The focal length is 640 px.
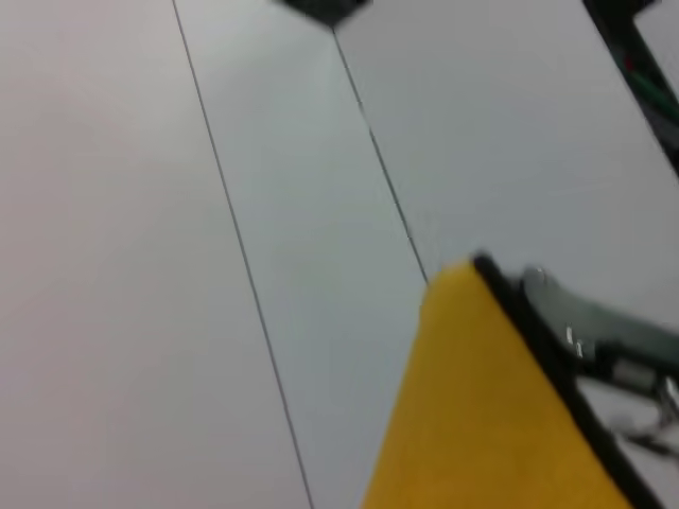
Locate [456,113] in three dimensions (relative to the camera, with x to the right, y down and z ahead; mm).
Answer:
(183, -212, 956)

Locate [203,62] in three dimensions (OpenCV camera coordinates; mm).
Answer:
(-158, -239, 795)

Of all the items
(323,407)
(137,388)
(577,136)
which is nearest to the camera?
(137,388)

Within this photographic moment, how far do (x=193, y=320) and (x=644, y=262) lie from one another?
0.566m

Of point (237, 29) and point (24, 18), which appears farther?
point (237, 29)

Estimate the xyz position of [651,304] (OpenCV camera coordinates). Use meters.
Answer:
(0.400, 0.060, 0.817)

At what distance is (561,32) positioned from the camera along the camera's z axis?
0.897 meters

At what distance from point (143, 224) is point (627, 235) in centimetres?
59.7

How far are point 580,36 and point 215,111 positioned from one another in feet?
1.651

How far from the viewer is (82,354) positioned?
21.04 inches

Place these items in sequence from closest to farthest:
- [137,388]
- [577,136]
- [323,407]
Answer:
[137,388] → [323,407] → [577,136]

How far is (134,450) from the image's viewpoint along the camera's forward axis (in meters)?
0.536

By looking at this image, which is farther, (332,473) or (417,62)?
(417,62)

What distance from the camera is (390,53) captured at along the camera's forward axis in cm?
102.4

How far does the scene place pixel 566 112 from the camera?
2.896ft

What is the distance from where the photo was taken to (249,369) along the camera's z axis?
2.137 feet

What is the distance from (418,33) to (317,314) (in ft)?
1.664

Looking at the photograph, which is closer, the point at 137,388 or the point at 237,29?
the point at 137,388

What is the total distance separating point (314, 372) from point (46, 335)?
29.2 cm

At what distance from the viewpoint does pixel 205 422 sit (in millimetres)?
592

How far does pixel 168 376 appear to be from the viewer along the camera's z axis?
0.583 metres

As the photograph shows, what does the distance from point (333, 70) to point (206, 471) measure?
65.9 centimetres

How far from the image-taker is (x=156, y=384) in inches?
22.50
